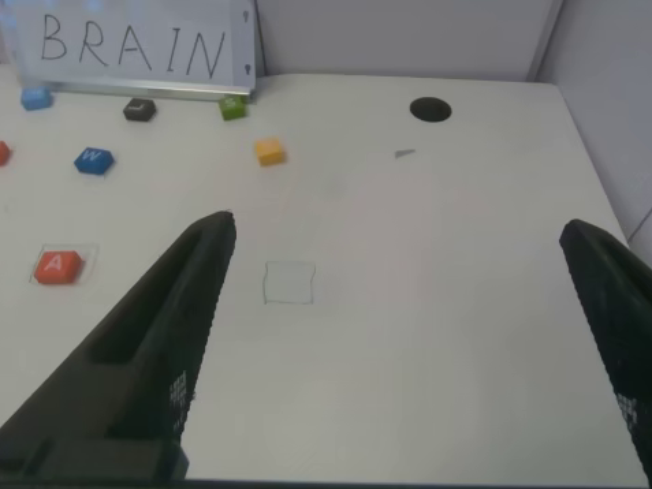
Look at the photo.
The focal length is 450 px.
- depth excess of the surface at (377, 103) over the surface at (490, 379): 0.26 metres
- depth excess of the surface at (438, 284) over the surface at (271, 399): 0.06 metres
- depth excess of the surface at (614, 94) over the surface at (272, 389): 0.14 metres
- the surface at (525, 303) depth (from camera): 0.41 metres
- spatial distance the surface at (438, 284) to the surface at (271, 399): 0.19 metres
